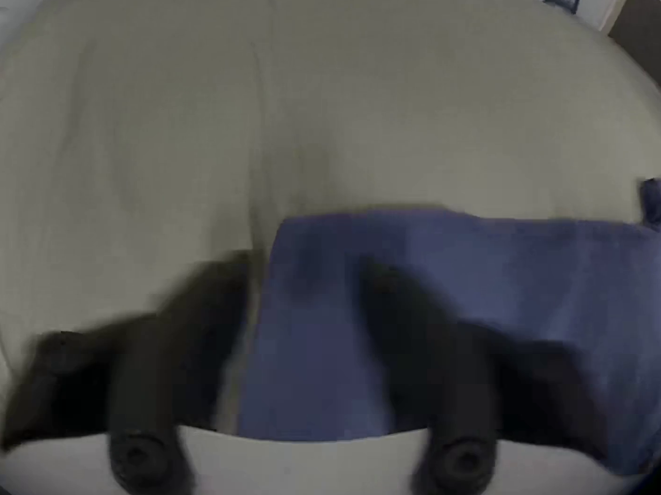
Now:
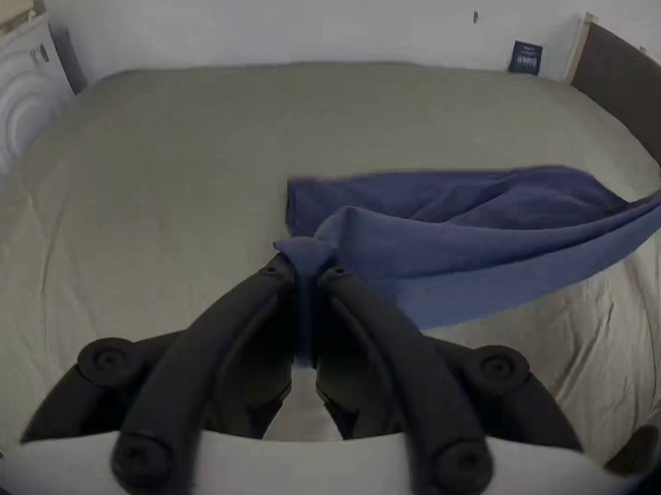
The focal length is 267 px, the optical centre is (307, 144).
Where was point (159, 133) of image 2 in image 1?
[109, 15]
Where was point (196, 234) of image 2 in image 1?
[107, 124]
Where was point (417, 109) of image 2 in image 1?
[447, 2]
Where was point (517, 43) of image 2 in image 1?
out of view
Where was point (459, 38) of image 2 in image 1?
out of view
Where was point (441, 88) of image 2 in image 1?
out of view
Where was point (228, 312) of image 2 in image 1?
on the gripper
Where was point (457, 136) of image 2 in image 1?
[500, 38]
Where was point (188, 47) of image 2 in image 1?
out of view
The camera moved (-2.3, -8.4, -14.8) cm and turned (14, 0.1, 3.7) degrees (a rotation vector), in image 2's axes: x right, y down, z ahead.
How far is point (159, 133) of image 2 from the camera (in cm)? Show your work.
In image 1: (109, 15)
Lens distortion: too large to triangulate
Depth ≈ 52.3 cm
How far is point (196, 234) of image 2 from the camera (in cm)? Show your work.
In image 1: (107, 124)
Lens distortion: too large to triangulate
Depth ≈ 33.8 cm
